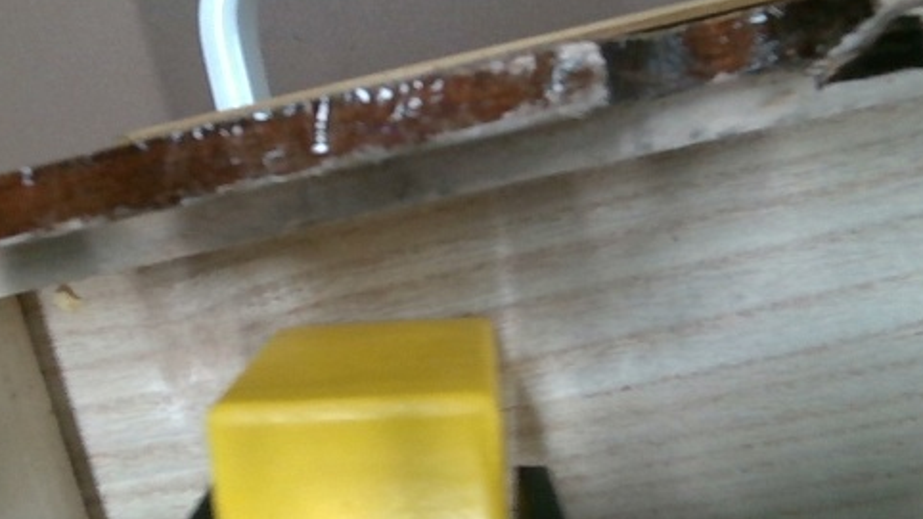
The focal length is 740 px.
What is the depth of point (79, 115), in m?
0.269
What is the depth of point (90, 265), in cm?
12.5
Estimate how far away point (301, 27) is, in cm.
26.0
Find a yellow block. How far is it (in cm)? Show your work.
Location: (359, 452)
Endpoints: (216, 500), (504, 486)
Size in the image = sqrt((504 - 216)^2 + (500 - 486)^2) = 288 px
Real size ≈ 4.9 cm
Distance = focal length * real size / size in the image = 740 * 4.9 / 288 = 12.6 cm
